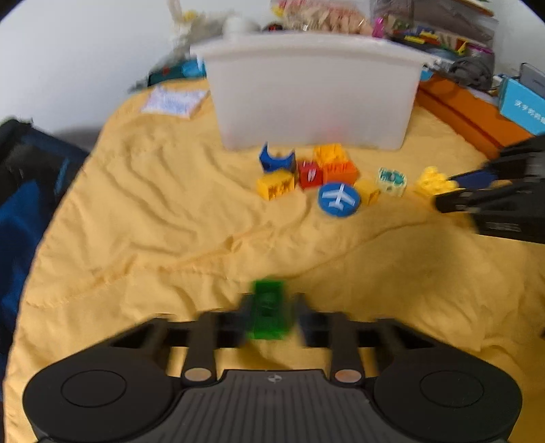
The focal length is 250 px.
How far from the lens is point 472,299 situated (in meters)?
0.158

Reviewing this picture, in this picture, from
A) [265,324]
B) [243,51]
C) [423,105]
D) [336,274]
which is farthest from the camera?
[423,105]

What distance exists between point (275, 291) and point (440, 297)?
134 mm

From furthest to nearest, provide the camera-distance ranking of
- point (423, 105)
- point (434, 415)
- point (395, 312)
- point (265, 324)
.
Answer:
point (423, 105), point (395, 312), point (265, 324), point (434, 415)

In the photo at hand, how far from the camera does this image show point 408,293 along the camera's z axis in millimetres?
171

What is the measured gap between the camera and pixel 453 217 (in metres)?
0.216

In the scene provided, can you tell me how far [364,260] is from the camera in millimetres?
194

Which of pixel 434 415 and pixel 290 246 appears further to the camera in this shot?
pixel 290 246

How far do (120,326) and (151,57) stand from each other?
33.05 inches

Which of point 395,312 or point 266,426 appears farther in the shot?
point 395,312

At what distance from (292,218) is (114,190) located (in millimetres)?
215

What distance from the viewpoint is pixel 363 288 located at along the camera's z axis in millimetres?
178

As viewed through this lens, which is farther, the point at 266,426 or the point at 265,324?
the point at 265,324

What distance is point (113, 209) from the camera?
9.53 inches

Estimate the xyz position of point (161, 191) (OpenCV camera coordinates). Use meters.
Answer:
(-0.121, -0.057, 0.258)

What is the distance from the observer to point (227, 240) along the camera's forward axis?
0.214 m

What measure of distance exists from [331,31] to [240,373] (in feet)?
2.162

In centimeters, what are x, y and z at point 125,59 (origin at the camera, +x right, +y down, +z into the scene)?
(-48.4, -61.2, 57.0)

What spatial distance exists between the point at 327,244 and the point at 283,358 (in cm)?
10.0

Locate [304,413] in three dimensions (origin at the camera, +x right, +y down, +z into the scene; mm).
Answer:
(8, 38, 48)

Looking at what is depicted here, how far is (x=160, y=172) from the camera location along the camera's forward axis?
281 millimetres

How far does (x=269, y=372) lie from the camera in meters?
0.062

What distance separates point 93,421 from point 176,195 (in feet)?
0.801
